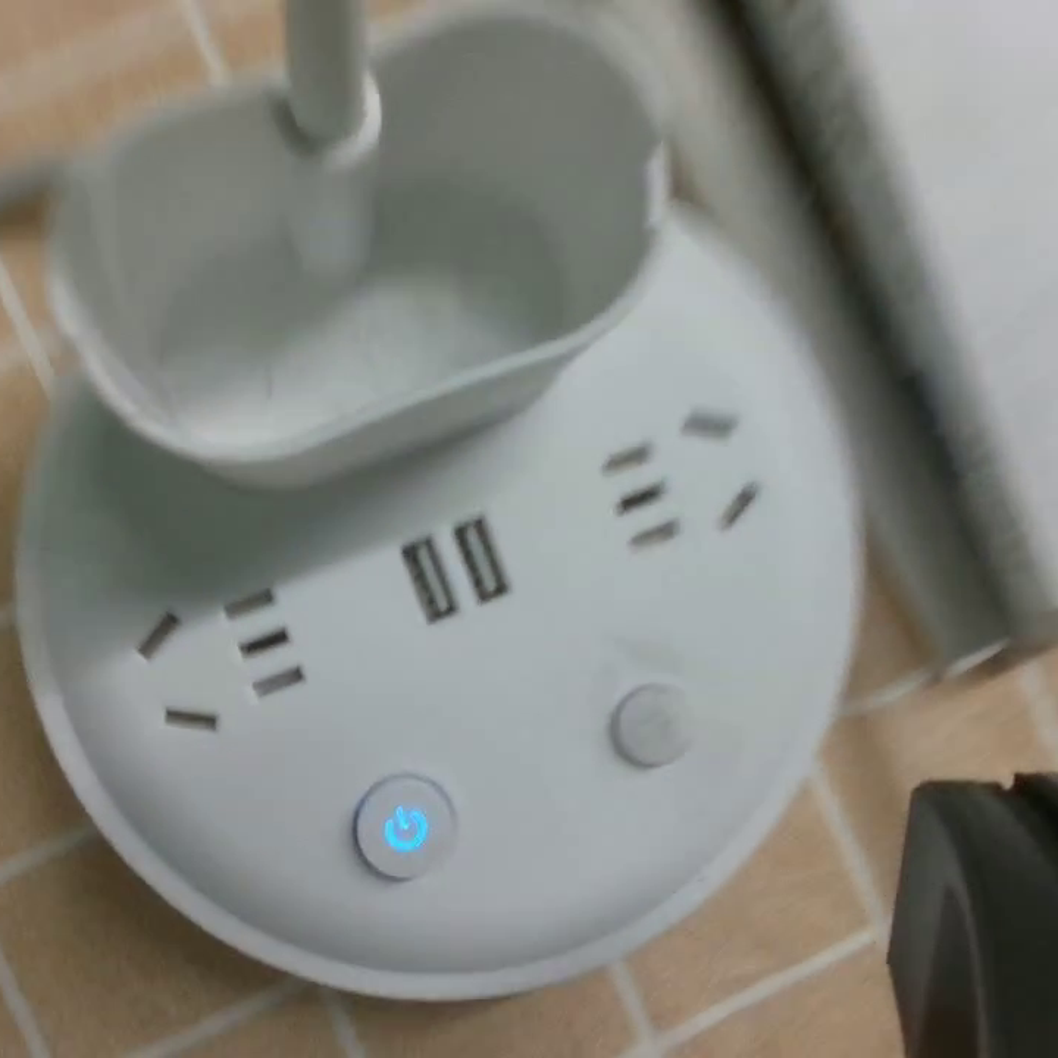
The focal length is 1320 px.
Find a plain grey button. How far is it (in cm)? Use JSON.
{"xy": [653, 723], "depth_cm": 21.9}
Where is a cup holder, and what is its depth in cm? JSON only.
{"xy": [350, 293], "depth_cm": 20.4}
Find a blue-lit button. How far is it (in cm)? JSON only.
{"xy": [406, 828], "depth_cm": 21.0}
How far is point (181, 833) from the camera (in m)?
0.209
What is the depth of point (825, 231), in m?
0.254
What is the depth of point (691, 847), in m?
0.222
